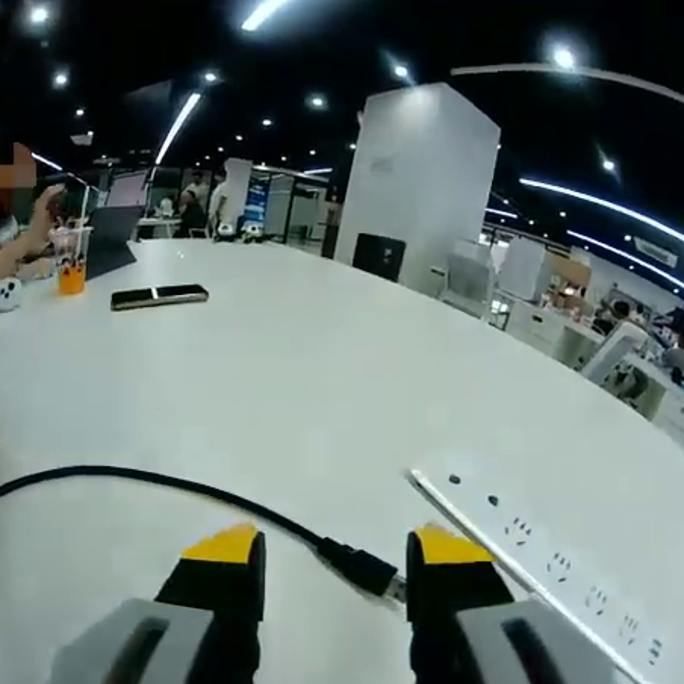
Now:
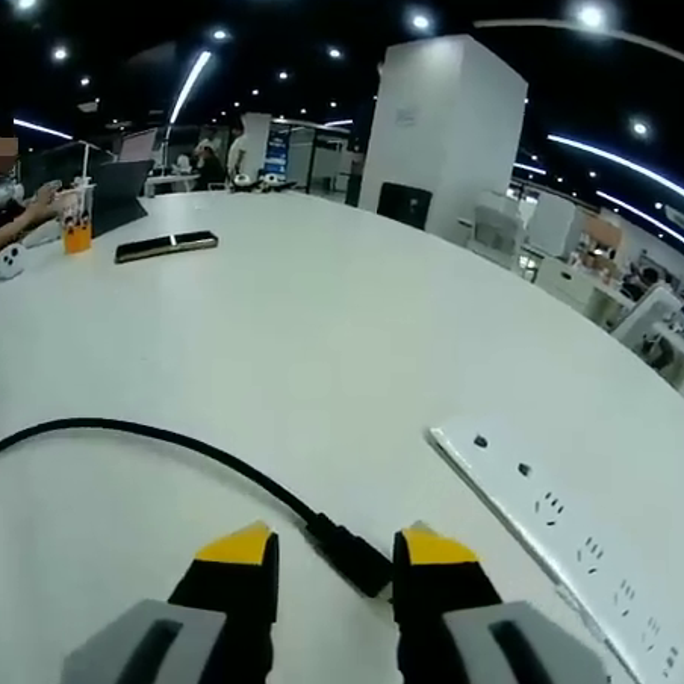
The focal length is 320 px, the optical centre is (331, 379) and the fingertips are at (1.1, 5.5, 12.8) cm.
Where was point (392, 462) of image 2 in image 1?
[376, 497]
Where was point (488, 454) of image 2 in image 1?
[461, 489]
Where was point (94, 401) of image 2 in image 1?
[96, 442]
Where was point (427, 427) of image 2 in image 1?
[407, 469]
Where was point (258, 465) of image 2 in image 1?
[253, 498]
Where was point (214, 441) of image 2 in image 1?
[210, 482]
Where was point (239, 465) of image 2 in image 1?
[237, 498]
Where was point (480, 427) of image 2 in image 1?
[453, 464]
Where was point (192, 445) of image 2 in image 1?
[191, 487]
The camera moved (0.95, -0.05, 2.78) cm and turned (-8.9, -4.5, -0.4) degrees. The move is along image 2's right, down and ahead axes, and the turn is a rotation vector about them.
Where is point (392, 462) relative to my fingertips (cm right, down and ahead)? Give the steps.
Same point in image 1: (376, 497)
Lens distortion: too large to triangulate
Estimated depth ≈ 16.6 cm
Right of the camera ≈ 3.3 cm
Down from the camera ≈ 4.5 cm
Offset = (right, down, depth) - fingertips = (3.3, 4.5, 16.6) - (1.1, 5.5, 12.8) = (2.2, -1.0, 3.8) cm
Between the fingers? no
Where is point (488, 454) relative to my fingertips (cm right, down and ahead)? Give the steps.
Same point in image 1: (461, 489)
Lens distortion: too large to triangulate
Estimated depth ≈ 17.2 cm
Right of the camera ≈ 9.4 cm
Down from the camera ≈ 4.5 cm
Offset = (right, down, depth) - fingertips = (9.4, 4.5, 17.2) - (1.1, 5.5, 12.8) = (8.3, -1.0, 4.4) cm
Between the fingers? no
